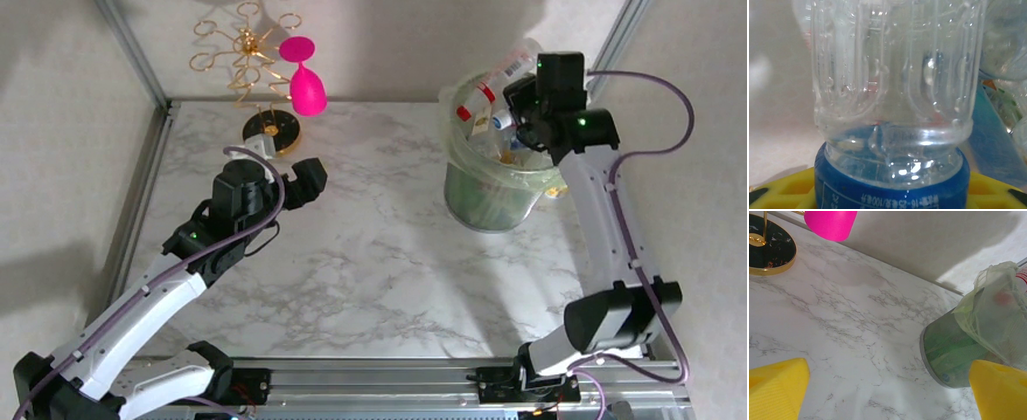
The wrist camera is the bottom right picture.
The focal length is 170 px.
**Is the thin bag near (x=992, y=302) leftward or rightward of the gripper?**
The lateral correction needed for the thin bag near (x=992, y=302) is to the right.

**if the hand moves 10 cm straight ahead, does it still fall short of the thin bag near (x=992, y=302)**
Yes.

